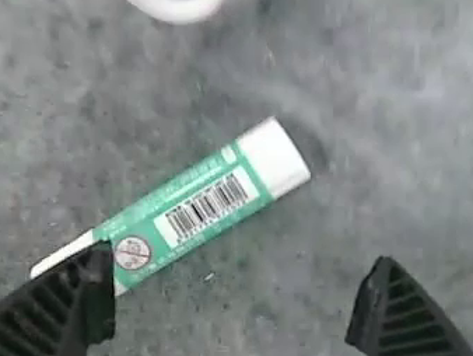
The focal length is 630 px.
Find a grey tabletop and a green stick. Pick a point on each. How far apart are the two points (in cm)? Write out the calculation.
Grey tabletop: pixel (434, 34), depth: about 18.1 cm
Green stick: pixel (181, 206), depth: about 17.2 cm
Gap in the image plane: about 8.8 cm
Depth gap = 18.1 - 17.2 = 0.9 cm
Total distance = sqrt(gap in the image plane^2 + depth gap^2) = sqrt(8.8^2 + 0.9^2) = 8.8 cm
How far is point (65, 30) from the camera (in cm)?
20.0
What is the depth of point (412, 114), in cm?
18.1
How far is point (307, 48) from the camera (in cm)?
18.7
